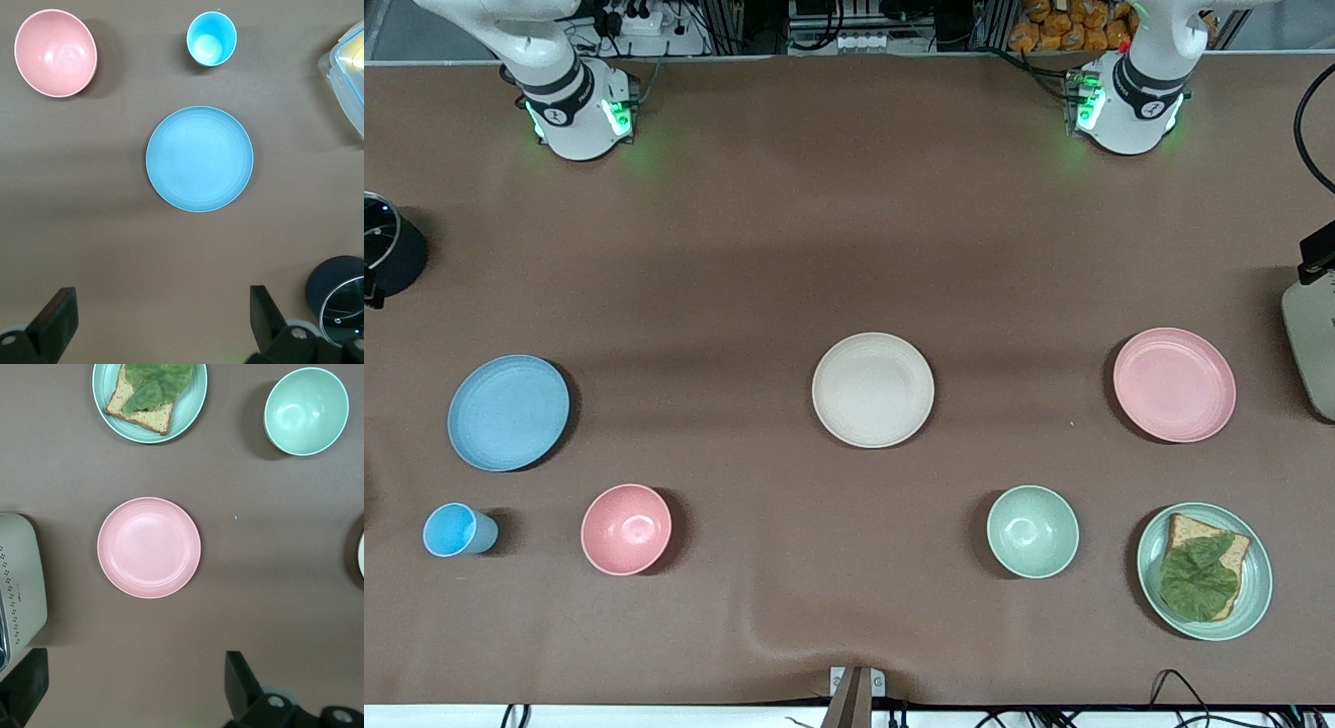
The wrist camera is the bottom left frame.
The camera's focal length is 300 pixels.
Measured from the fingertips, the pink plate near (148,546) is 17.3 inches away.
